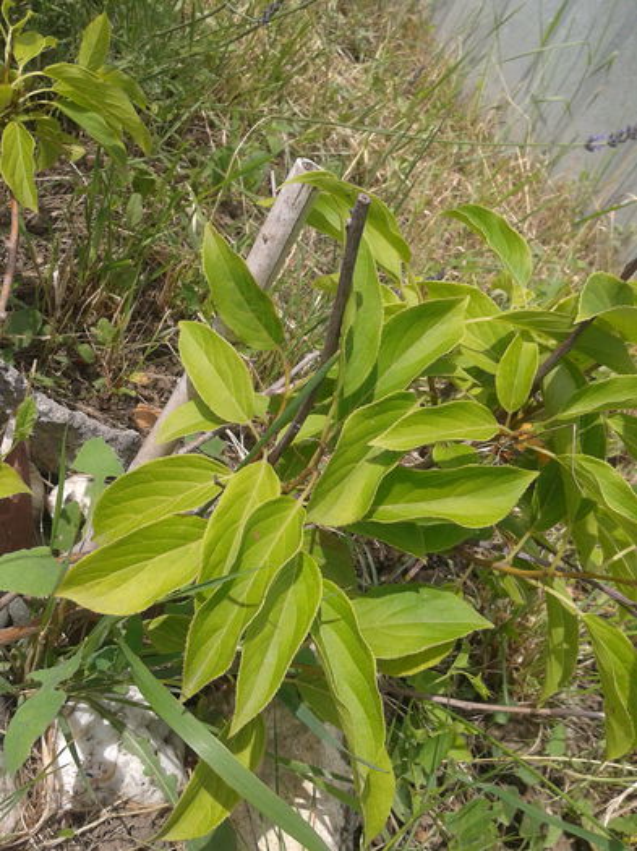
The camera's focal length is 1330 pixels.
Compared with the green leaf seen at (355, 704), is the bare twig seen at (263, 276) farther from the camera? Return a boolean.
True
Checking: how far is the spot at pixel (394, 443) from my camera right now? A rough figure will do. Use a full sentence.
In camera coordinates, the spot at pixel (394, 443) has a depth of 66 centimetres.
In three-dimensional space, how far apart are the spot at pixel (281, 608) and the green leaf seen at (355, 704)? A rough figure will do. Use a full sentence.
The spot at pixel (281, 608) and the green leaf seen at (355, 704) sit about 6 centimetres from each other.
